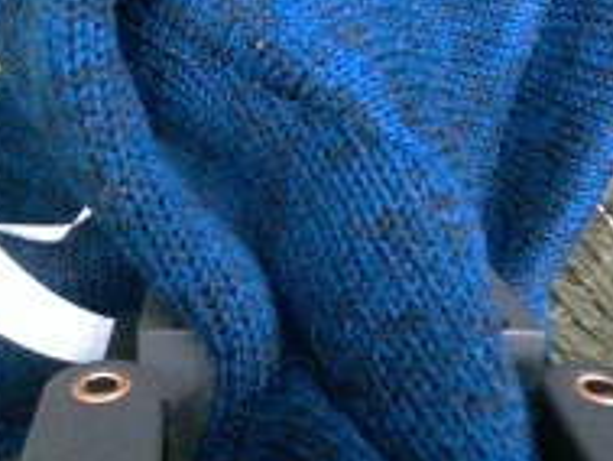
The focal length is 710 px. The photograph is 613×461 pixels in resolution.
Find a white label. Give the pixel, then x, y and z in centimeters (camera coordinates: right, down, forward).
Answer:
(1,284), at (-5.2, 0.9, 11.6)

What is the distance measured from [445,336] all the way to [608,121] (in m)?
0.044

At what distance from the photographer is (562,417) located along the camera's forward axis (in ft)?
0.230

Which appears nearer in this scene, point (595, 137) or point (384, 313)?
point (384, 313)

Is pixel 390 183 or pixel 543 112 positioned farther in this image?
pixel 543 112

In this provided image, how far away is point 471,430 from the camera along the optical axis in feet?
0.232

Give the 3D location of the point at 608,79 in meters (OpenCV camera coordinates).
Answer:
(0.040, -0.020, 0.097)

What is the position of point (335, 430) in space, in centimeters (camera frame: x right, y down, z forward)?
(0.3, 2.1, 7.5)

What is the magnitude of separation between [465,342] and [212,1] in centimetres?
4.9

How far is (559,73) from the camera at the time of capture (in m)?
0.100

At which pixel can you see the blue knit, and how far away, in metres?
(338, 86), 0.081 metres

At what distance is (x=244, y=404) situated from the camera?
80 mm

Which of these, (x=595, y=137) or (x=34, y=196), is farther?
(x=34, y=196)

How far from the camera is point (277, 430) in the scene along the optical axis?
0.253 feet

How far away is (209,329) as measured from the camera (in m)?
0.080

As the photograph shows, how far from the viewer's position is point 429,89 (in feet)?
0.301

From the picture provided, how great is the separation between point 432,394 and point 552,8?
58 mm

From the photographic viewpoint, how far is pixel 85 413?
66 mm

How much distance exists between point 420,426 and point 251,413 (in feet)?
0.064
